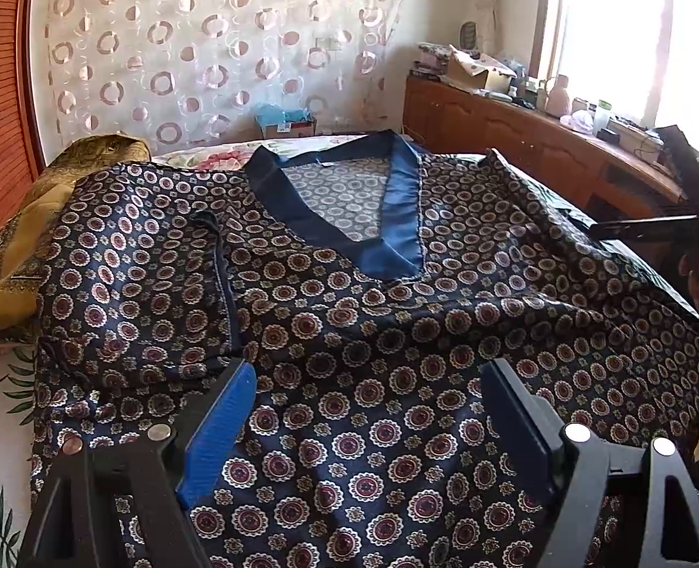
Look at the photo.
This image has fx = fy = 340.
Input: Which has the larger depth value, pixel (491,385) or pixel (187,229)?
Output: Pixel (187,229)
Input: If you measured from the camera, would pixel (328,326) or pixel (541,87) be closer?
Output: Pixel (328,326)
Input: Which of pixel (358,188) and pixel (481,26) is at the front, depth-wise?
Output: Pixel (358,188)
Input: is pixel (361,71) further away than 100 inches from cam
Return a boolean.
Output: False
Input: How far is pixel (541,87) located from pixel (361,71)?
Output: 42.4 inches
